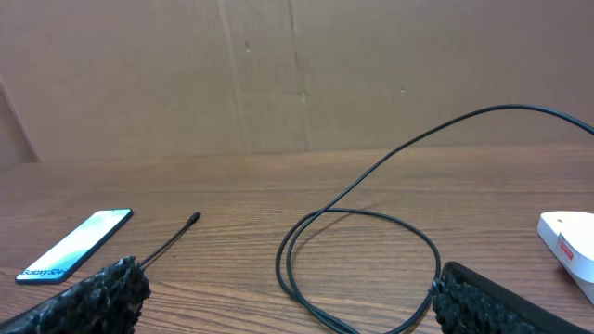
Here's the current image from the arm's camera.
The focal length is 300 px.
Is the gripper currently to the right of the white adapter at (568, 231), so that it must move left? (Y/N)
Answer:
N.
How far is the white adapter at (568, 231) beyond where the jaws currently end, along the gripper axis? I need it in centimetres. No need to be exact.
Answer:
That'd be 16 centimetres.
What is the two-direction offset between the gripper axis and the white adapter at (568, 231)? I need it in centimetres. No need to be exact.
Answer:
You'd move 26 centimetres to the right and 10 centimetres down.
